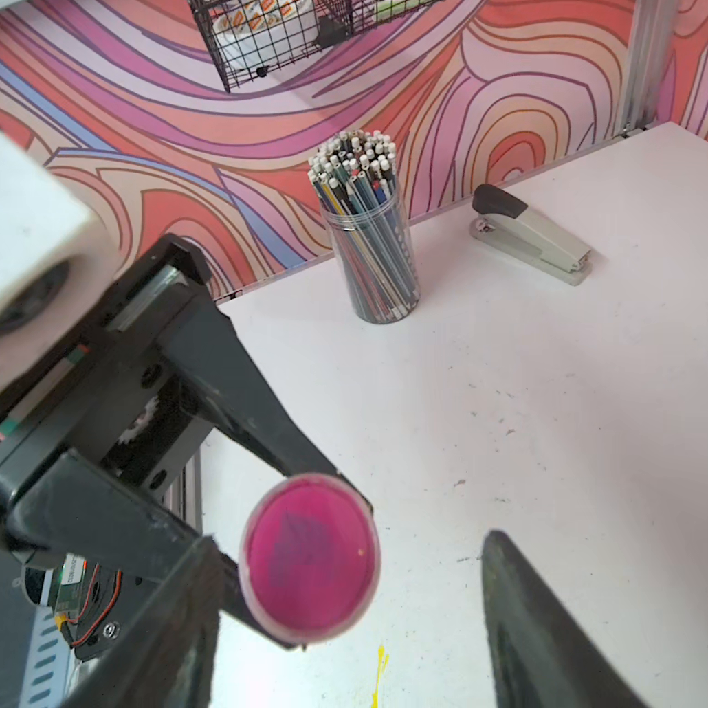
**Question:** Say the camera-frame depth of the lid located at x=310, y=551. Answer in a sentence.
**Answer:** The distance from the camera to the lid located at x=310, y=551 is 4.2 inches.

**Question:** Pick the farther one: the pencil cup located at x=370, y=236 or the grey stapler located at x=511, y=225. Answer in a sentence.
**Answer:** As for the pencil cup located at x=370, y=236 and the grey stapler located at x=511, y=225, the farther away is the grey stapler.

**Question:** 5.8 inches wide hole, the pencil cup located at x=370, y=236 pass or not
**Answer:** yes

